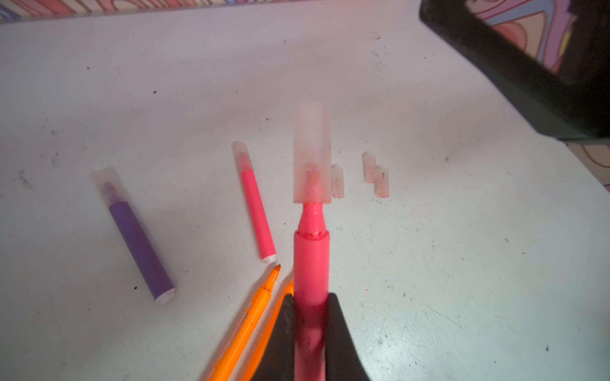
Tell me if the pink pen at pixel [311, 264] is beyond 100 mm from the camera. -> Nope.
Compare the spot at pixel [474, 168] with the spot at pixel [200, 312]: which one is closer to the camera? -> spot at pixel [200, 312]
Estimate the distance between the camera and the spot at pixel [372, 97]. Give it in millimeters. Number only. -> 356
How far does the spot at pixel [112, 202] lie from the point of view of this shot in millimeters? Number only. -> 206
